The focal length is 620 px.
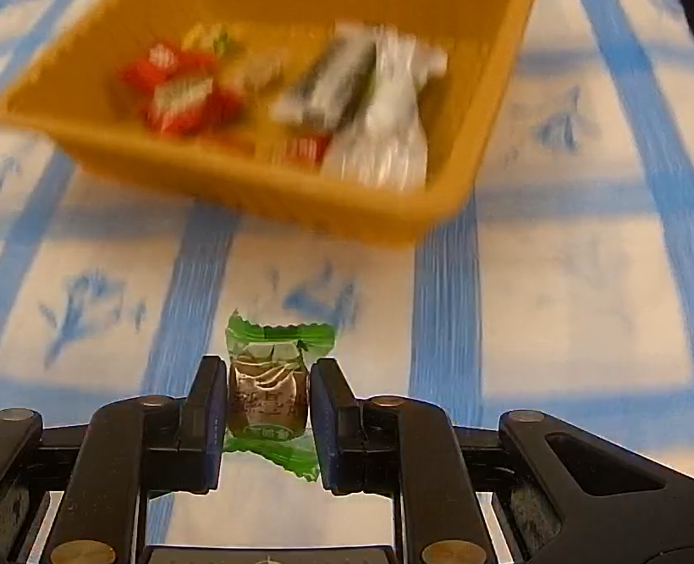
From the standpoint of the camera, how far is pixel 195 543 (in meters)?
0.23

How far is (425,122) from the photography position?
1.102 ft

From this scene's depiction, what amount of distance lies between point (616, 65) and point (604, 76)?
15 millimetres

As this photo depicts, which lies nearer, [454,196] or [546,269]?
[454,196]

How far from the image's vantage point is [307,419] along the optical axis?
134 millimetres

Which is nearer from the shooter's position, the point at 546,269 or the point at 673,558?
the point at 673,558

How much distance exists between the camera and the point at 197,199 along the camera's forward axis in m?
0.33

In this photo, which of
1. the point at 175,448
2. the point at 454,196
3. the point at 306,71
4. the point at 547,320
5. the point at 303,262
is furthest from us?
the point at 306,71

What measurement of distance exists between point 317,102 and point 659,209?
185 mm

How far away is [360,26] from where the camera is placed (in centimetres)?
36.7

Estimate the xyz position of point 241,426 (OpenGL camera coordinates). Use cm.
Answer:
(-2.2, -3.1, -13.4)

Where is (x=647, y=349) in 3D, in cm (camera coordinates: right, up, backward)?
(12.4, -3.0, -24.1)

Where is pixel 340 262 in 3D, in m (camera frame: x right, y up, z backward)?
(-0.003, 0.009, -0.292)

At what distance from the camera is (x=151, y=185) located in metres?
0.34

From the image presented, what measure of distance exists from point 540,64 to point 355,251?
17.0 cm

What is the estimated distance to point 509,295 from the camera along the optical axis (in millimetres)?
268

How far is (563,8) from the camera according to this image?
381 millimetres

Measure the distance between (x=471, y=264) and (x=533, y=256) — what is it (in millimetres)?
29

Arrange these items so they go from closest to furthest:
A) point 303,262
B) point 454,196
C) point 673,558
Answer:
point 673,558 → point 454,196 → point 303,262

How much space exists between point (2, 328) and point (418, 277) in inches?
8.54

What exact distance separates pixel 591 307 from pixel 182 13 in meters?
0.34

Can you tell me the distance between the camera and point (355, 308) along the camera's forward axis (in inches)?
10.91
